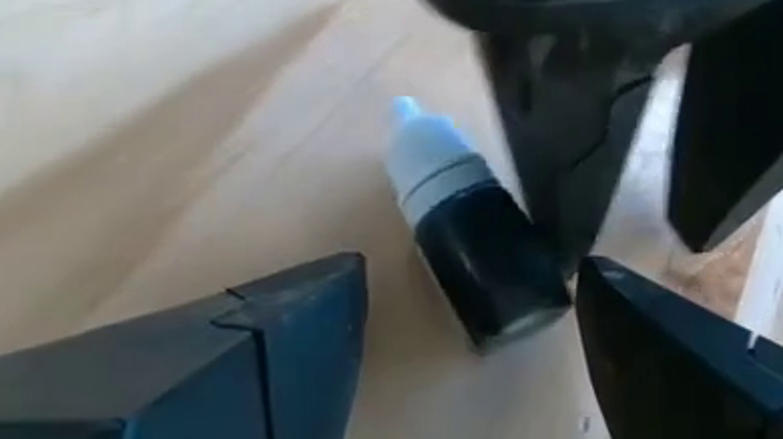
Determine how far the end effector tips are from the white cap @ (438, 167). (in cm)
About 2.0cm.
